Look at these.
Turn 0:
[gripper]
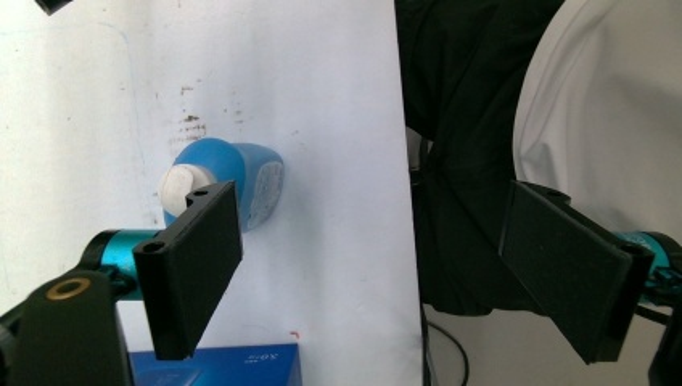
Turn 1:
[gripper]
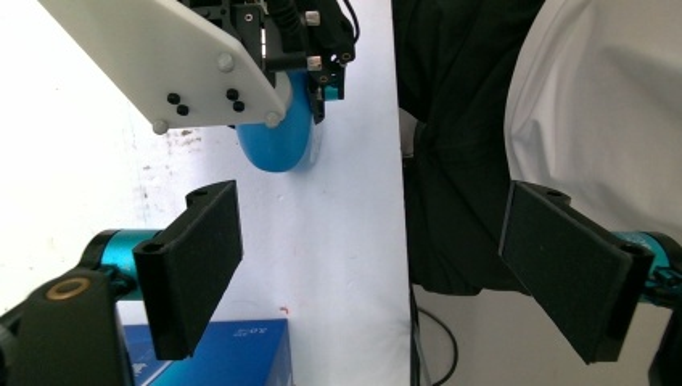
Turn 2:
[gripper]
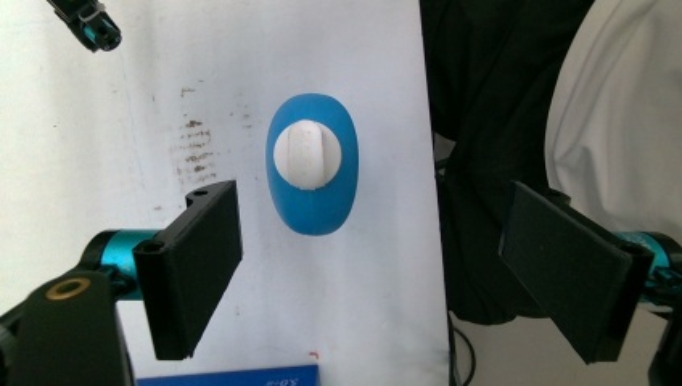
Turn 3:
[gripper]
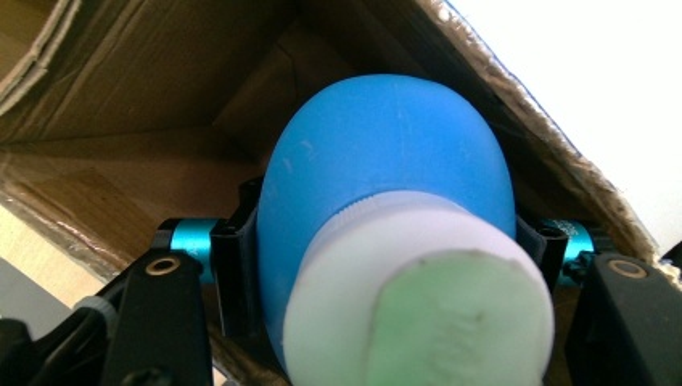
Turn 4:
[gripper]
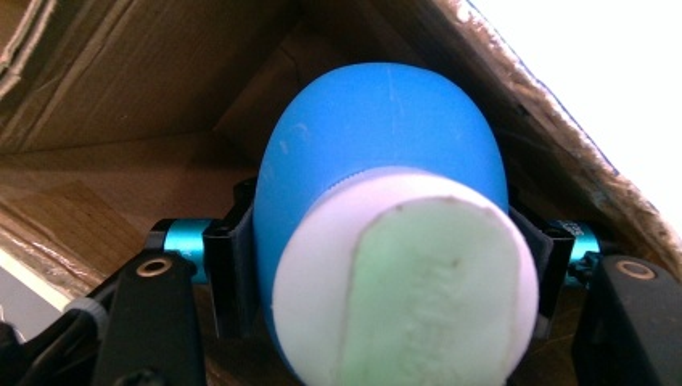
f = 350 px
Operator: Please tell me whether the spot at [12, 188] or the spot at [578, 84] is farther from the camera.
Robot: spot at [578, 84]
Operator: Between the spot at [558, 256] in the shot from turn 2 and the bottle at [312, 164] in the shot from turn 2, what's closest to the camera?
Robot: spot at [558, 256] in the shot from turn 2
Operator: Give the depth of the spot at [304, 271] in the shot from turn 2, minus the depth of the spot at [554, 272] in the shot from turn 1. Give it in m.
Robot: 0.29
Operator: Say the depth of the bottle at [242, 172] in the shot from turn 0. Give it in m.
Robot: 0.23
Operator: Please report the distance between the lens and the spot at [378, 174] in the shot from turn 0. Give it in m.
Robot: 0.39
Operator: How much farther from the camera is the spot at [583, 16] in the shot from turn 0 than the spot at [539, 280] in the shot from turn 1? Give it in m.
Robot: 0.26
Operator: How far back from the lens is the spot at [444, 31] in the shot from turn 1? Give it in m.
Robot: 0.41
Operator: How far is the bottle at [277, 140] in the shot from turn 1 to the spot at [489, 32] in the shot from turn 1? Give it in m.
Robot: 0.30
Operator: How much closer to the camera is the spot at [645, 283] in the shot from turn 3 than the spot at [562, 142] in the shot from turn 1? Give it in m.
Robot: 0.27
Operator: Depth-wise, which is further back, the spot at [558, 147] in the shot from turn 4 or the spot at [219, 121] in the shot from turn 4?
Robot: spot at [219, 121] in the shot from turn 4
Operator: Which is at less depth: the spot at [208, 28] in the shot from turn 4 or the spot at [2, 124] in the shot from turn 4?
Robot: spot at [2, 124] in the shot from turn 4
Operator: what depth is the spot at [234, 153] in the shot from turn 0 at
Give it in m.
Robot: 0.23
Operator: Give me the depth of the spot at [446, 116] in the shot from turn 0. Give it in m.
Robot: 0.42
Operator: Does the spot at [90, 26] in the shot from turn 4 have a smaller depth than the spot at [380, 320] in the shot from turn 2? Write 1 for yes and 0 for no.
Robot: 1
